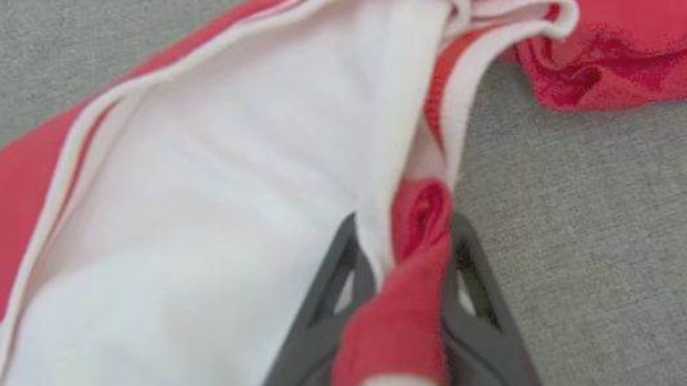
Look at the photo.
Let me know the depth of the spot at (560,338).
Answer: That's 178 millimeters.
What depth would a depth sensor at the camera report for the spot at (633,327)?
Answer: That's 176 millimeters.
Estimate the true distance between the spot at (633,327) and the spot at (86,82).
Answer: Around 194 millimeters.
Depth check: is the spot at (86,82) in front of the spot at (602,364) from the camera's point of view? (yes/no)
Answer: No.
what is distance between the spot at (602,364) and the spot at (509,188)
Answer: Around 55 millimeters.
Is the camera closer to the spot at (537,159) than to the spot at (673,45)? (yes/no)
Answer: No.
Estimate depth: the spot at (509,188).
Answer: Somewhere near 192 millimeters.
